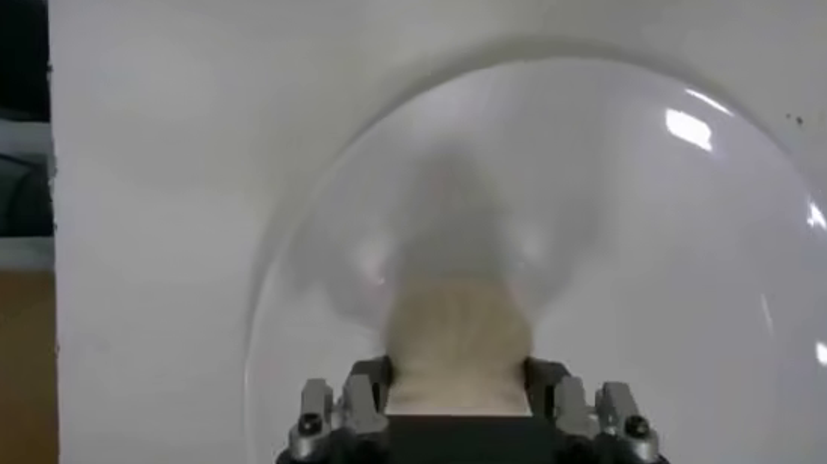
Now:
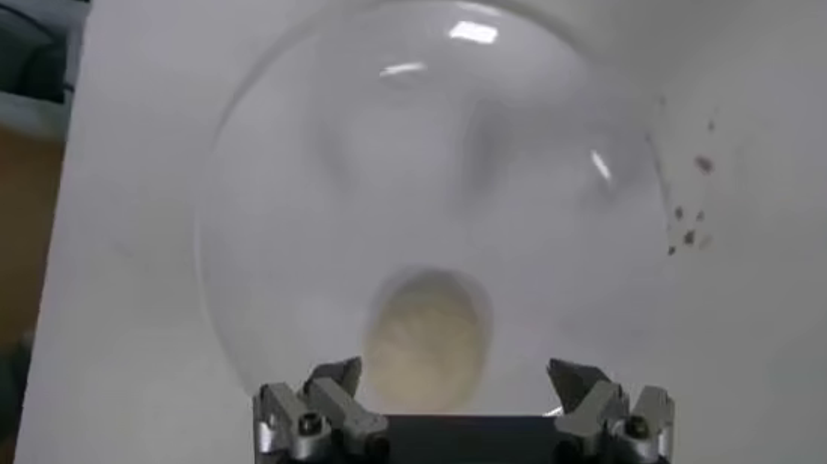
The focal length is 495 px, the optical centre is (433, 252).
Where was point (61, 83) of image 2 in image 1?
[46, 212]
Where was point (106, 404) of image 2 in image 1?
out of view
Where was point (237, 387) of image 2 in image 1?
out of view
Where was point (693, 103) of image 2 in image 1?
out of view
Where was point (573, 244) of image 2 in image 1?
[730, 332]
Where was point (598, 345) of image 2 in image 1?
[795, 457]
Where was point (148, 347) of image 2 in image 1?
out of view
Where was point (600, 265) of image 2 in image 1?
[773, 353]
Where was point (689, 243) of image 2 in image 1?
out of view
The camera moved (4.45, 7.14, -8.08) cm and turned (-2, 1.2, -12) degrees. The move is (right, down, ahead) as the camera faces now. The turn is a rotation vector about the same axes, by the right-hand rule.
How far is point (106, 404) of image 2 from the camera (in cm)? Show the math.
Same point in image 1: out of view, so can't triangulate
Depth ≈ 33.2 cm
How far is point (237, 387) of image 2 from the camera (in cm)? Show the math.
Same point in image 1: out of view, so can't triangulate
Depth ≈ 33.9 cm
